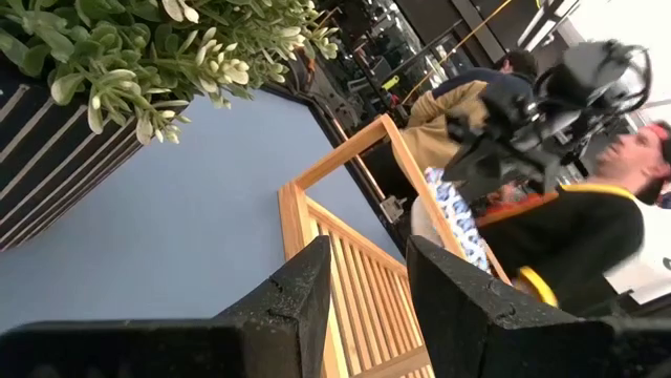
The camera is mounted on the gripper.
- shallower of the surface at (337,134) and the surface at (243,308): surface at (243,308)
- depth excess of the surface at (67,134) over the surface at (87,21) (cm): 3
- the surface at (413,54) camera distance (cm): 374
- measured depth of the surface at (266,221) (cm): 37
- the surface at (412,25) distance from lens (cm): 369
